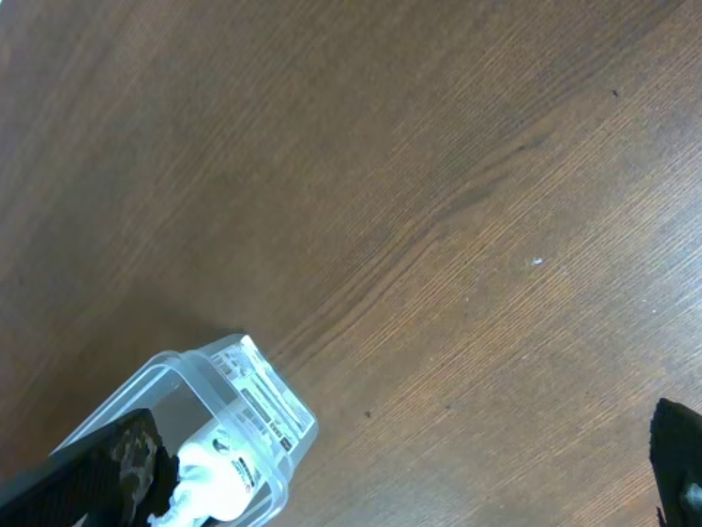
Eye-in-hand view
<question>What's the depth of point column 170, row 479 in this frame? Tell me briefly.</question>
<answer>The camera sees point column 170, row 479 at a depth of 96 mm.</answer>
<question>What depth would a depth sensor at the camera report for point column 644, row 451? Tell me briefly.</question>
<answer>Measured from the camera, point column 644, row 451 is 83 mm away.</answer>
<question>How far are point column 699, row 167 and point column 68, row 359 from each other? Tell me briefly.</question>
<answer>distance from point column 699, row 167 to point column 68, row 359 is roughly 563 mm</answer>
